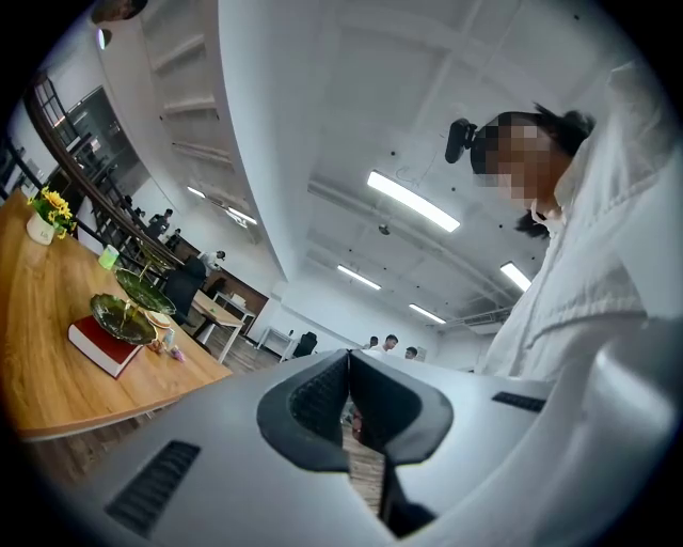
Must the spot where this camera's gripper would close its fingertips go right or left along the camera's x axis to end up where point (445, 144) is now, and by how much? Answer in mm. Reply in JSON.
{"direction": "right", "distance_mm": 1337}

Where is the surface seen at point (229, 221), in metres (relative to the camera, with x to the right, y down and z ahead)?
(-4.246, -1.889, 5.145)

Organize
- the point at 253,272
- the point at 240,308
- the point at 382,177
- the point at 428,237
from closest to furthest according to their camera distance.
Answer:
the point at 382,177 < the point at 428,237 < the point at 240,308 < the point at 253,272

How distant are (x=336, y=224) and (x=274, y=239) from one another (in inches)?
59.17

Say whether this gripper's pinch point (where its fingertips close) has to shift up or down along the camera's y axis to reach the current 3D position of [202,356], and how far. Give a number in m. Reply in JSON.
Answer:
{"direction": "down", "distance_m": 0.359}

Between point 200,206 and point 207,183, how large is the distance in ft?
4.882

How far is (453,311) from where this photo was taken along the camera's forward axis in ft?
14.480

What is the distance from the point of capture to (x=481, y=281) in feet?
9.742

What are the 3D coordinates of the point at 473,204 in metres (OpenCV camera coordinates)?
(2.046, -1.070, 2.030)

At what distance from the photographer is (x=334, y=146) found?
2269 millimetres

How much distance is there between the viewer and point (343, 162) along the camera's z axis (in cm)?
247.3

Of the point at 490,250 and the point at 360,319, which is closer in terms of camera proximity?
the point at 490,250

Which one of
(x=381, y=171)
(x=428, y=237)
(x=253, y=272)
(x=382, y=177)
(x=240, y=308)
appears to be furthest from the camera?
(x=253, y=272)

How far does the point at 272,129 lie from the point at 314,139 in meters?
1.029

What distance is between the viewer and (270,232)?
2.615 m

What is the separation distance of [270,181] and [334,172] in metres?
1.275

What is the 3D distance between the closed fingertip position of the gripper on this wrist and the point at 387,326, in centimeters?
544.9

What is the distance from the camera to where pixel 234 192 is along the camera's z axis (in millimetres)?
4175

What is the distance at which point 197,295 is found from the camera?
1.731 meters

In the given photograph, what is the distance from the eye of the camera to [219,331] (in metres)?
3.370

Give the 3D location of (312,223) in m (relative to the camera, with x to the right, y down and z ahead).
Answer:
(-0.817, -1.255, 4.034)

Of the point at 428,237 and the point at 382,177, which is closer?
the point at 382,177

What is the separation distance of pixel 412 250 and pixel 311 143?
2833 millimetres

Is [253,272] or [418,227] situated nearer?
[418,227]

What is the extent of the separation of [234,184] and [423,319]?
7502 millimetres

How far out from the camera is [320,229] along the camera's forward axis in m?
4.087

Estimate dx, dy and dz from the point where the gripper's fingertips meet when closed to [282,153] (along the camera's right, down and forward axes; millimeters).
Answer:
(-836, -1659, 1696)
